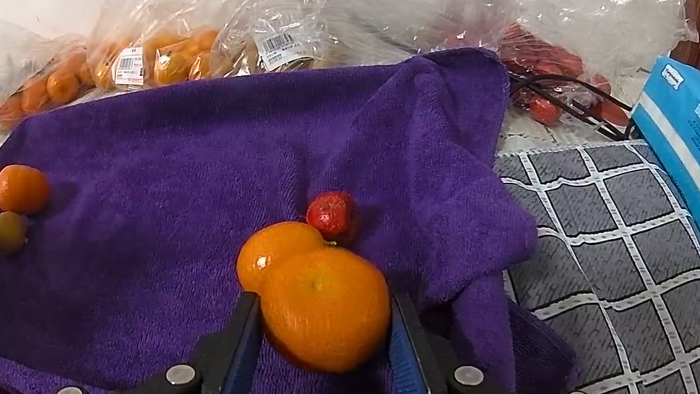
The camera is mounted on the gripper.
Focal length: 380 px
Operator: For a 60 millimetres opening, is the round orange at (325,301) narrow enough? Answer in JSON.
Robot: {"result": true}
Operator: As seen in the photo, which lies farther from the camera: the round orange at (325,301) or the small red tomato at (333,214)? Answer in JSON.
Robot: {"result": "small red tomato"}
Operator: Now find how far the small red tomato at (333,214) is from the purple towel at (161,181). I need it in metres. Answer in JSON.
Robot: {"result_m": 0.121}
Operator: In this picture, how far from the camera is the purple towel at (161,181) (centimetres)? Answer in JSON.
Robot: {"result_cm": 21.8}
